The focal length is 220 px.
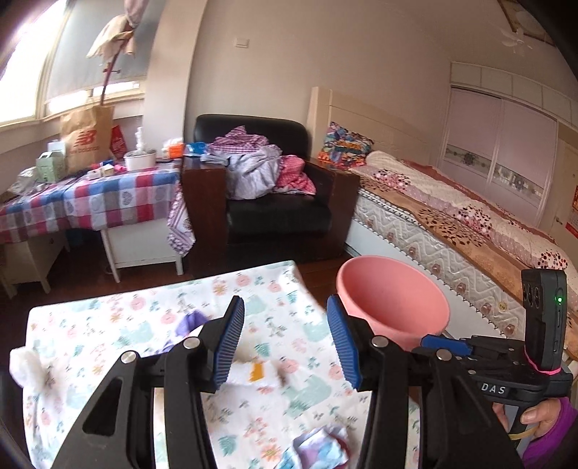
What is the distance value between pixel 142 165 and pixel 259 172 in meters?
0.589

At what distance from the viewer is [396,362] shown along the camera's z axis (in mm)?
63

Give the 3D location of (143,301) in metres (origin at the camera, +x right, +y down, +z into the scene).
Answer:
(-0.222, 0.088, 0.284)

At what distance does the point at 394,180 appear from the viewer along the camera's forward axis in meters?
1.220

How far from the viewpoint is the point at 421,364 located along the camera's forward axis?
65mm

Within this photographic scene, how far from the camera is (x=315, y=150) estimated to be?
1584 millimetres

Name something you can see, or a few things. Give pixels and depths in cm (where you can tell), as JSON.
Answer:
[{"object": "blue-white wrapper", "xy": [318, 451]}, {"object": "bed", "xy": [452, 223], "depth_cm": 85.5}, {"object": "pink bin", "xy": [394, 306], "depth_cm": 46.0}, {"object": "white tissue", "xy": [24, 364]}, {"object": "checked-cloth side table", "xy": [90, 202]}, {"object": "black armchair", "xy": [275, 202], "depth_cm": 108.5}]

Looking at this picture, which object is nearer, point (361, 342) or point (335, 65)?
point (361, 342)

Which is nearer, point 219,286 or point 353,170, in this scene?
point 219,286

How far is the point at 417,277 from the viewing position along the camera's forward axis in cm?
41.5

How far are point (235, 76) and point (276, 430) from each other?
174.1cm

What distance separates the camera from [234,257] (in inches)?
41.06

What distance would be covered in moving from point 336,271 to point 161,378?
1248 mm

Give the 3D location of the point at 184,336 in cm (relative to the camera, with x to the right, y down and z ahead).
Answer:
(-12.4, 11.0, 23.1)

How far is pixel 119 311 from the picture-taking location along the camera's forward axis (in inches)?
10.12

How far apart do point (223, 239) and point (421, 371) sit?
3.193 feet

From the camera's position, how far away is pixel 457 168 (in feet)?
7.528

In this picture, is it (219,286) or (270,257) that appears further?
(270,257)
